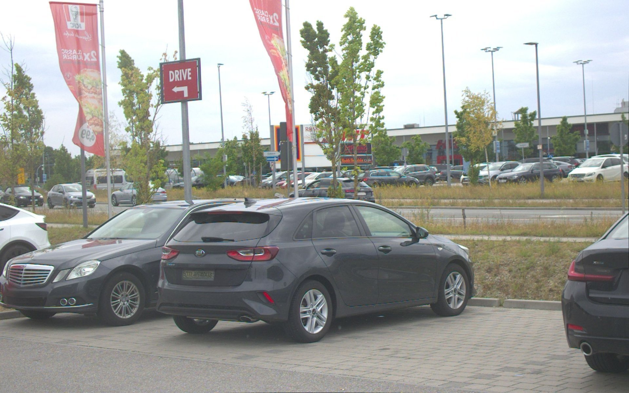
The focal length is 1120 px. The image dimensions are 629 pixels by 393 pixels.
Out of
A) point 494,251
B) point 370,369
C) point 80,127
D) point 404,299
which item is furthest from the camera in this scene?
point 80,127

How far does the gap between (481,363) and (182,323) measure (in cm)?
371

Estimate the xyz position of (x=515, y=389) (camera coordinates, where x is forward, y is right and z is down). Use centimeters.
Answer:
(850, 154, 148)

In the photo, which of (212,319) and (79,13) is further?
(79,13)

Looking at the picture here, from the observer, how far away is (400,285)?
40.4 feet

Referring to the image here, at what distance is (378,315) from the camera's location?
12005mm

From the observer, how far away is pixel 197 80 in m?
17.8

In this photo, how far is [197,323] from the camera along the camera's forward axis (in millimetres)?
11959

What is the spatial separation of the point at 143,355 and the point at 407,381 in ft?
10.0

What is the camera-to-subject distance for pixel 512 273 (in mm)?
21700

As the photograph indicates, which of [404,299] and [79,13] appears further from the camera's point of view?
[79,13]

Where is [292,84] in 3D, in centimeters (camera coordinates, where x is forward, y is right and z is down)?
(2269, -40, -216)

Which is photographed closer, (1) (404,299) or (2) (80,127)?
(1) (404,299)

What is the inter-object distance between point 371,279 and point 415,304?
87cm

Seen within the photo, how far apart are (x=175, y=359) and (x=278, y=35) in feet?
43.2

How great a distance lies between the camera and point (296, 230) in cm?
1121

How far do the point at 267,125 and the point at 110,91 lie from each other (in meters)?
47.5

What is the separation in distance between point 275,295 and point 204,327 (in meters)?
1.66

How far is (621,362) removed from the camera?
8.64 meters

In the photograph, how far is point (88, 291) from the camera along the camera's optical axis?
12.8m

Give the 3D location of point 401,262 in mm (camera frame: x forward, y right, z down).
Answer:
(12252, 975, 758)

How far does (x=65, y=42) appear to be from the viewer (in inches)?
1121

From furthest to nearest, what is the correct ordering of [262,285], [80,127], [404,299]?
[80,127] > [404,299] > [262,285]
